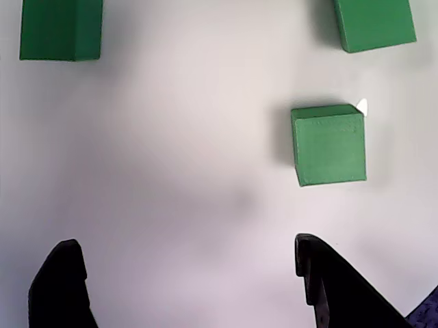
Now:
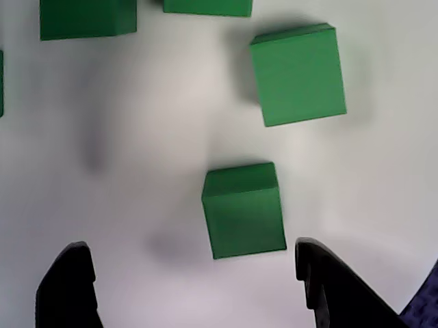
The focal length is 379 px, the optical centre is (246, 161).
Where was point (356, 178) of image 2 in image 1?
[408, 127]
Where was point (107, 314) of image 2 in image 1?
[179, 270]
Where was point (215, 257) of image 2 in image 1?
[301, 185]
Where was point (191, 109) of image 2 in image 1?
[278, 64]
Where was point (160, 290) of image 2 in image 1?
[238, 237]
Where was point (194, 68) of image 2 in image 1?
[280, 32]
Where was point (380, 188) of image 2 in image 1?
[427, 136]
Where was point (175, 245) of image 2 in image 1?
[258, 188]
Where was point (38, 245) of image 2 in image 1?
[116, 198]
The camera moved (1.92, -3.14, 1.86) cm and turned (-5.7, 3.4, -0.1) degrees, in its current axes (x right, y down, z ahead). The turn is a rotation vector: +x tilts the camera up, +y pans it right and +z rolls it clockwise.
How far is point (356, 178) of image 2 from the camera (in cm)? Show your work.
Same point in image 1: (408, 127)
Lens distortion: too large to triangulate
Estimated depth ≈ 11.3 cm
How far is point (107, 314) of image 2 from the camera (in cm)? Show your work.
Same point in image 1: (179, 270)
Lens distortion: too large to triangulate
Estimated depth ≈ 12.9 cm
